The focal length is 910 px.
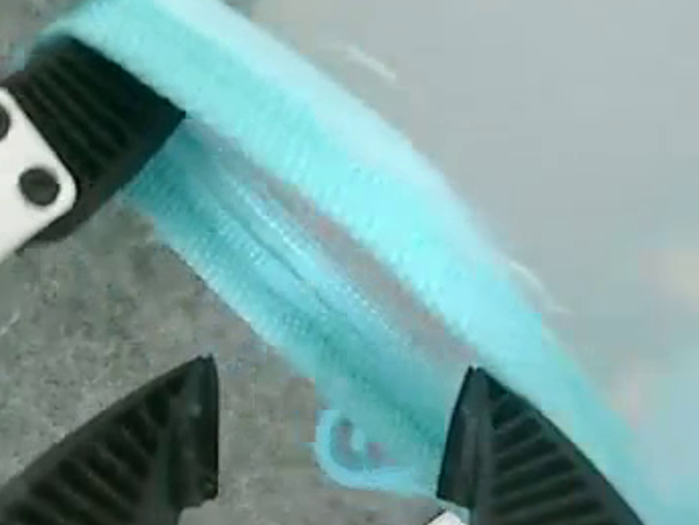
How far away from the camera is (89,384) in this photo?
0.26 meters

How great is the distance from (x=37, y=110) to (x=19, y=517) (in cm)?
6.9

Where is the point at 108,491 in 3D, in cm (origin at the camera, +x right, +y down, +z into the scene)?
(-2.7, 2.6, 10.2)

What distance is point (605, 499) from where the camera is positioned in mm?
103

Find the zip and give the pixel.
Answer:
[304, 196]

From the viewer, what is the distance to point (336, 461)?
0.27 meters

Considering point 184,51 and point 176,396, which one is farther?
point 184,51

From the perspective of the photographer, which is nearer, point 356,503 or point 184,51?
point 184,51

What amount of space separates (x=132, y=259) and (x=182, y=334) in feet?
0.09

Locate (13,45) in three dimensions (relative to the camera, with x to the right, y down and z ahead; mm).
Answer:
(-91, -59, 242)

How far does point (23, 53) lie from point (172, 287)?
76mm

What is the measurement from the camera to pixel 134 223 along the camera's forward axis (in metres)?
0.26

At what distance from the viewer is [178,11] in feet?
0.48

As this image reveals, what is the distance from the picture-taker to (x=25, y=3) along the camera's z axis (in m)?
0.24

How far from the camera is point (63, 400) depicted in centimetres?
26.3

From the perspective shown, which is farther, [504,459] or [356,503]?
[356,503]

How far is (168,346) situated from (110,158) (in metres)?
0.12

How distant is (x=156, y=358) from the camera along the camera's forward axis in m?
0.26
